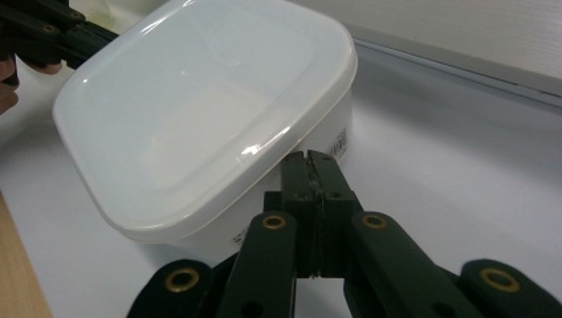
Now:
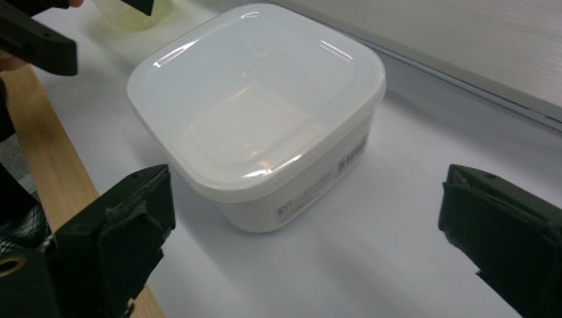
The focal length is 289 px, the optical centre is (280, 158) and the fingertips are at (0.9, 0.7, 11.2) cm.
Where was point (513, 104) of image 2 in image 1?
[498, 80]
